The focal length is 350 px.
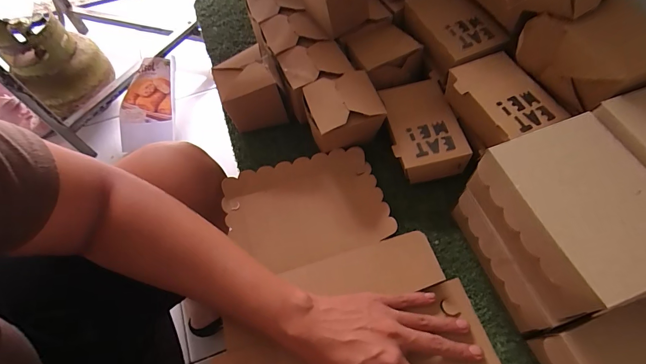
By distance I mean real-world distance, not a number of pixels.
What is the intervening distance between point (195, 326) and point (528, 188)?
28.52 inches

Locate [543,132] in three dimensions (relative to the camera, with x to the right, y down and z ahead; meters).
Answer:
(0.222, -0.049, 0.350)

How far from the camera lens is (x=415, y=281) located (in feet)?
1.392

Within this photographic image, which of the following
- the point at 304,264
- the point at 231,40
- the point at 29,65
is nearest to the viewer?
the point at 304,264

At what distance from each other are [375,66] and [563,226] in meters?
0.325

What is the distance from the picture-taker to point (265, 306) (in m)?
0.359

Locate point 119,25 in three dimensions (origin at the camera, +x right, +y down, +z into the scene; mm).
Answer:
(-750, -576, 1281)

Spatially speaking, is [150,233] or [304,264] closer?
[150,233]

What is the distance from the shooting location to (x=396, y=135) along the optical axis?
487 millimetres

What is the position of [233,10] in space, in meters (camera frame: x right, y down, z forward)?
(-0.180, -0.344, 0.698)

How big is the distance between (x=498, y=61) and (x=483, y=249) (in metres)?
0.256

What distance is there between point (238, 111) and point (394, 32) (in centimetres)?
27.6

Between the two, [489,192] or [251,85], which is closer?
[489,192]

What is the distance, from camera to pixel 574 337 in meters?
0.334

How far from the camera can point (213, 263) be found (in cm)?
35.7

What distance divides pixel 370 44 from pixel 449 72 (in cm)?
14.0

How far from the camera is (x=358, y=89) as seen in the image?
0.477 metres

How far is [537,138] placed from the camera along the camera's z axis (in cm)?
34.8

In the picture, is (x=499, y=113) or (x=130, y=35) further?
(x=130, y=35)

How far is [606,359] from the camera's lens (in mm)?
327

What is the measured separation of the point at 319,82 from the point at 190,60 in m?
0.981

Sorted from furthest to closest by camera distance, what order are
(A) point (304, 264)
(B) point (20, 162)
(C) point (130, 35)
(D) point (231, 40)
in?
(C) point (130, 35), (D) point (231, 40), (A) point (304, 264), (B) point (20, 162)

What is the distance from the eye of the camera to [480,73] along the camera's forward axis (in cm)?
45.3
